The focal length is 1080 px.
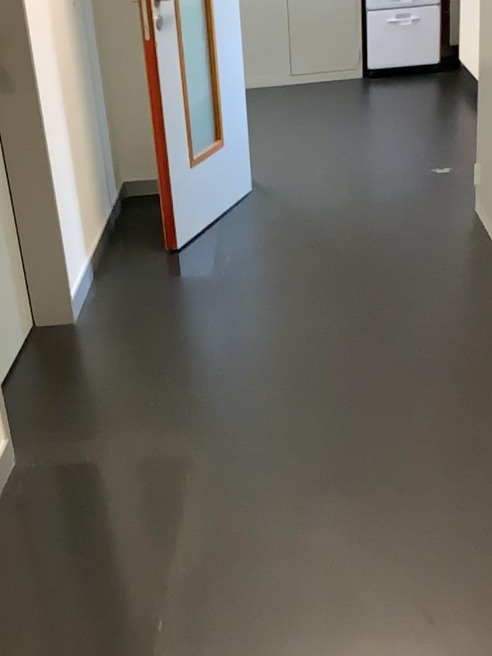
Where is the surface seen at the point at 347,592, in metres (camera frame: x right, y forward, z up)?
(0.23, 2.38, -0.59)

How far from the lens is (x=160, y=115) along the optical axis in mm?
4409

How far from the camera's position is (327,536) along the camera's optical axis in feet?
8.51

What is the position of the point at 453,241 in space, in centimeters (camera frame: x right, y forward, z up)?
(84, 446, 35)

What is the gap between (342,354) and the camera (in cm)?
354

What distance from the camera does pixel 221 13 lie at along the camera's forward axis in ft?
16.1

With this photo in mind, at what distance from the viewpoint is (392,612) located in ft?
7.54

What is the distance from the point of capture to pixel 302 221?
484 cm

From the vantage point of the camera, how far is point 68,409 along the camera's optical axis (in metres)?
3.32

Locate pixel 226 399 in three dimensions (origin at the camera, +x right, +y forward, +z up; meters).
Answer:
(-0.06, 3.31, -0.22)

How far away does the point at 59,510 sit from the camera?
2795 mm

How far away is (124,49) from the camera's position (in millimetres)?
4807
